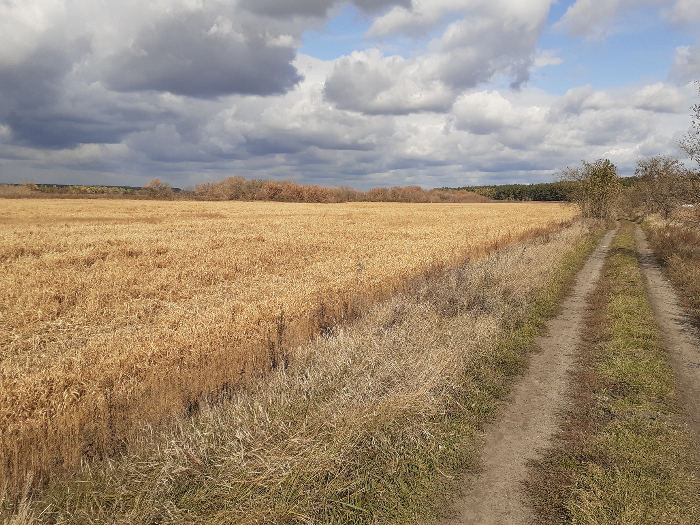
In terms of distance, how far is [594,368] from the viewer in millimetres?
7863

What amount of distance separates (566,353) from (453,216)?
51116 millimetres

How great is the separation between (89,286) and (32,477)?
35.7 feet

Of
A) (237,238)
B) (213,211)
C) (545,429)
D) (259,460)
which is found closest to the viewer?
(259,460)

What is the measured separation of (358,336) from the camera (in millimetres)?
8008

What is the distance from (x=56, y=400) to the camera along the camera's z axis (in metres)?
6.29

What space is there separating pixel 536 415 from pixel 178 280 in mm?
13231

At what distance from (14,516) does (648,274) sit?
68.0 feet

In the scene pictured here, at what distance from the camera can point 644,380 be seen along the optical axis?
7.19m

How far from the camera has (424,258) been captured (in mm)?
20369

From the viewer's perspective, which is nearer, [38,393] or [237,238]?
[38,393]

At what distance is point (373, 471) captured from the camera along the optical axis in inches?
191

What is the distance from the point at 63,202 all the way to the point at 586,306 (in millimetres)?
85542

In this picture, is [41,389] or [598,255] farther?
[598,255]

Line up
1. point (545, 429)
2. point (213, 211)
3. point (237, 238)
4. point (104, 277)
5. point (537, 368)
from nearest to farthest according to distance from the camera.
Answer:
point (545, 429) → point (537, 368) → point (104, 277) → point (237, 238) → point (213, 211)

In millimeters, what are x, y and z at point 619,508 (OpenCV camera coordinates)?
(2778, 2536, 4188)

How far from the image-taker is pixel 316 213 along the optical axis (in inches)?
2361

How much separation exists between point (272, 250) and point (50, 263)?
960 cm

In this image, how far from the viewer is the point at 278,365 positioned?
7795 millimetres

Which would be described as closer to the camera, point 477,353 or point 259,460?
point 259,460

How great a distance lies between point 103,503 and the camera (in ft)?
13.8

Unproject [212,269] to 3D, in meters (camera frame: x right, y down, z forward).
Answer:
(-5.57, 0.28, 17.26)

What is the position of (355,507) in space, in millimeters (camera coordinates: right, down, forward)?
(63, 2490, 4271)
